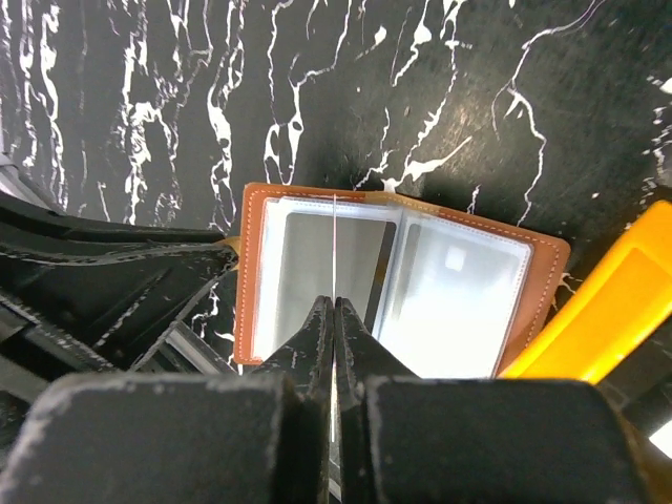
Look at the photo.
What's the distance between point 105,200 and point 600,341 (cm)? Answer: 38.4 centimeters.
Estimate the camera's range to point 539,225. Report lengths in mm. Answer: 176 millimeters.
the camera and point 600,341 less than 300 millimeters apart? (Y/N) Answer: Y.
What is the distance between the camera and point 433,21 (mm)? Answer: 178 millimeters.
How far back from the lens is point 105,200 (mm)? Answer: 366 millimeters.
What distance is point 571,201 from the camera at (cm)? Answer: 16.6 centimeters.
